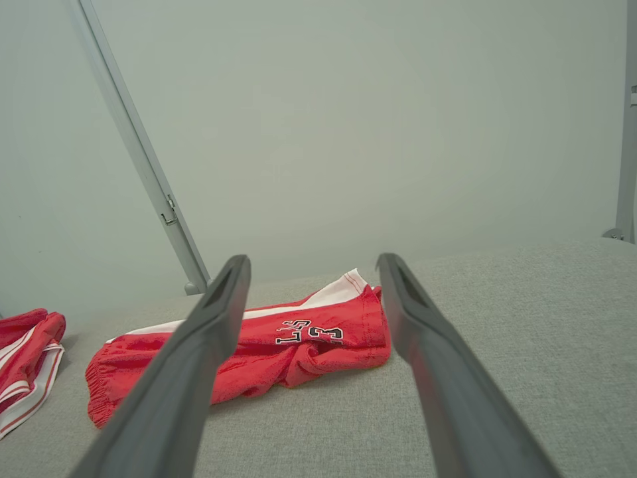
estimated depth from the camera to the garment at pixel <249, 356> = 0.289 m
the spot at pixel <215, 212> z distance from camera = 0.762 m
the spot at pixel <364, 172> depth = 0.652 m
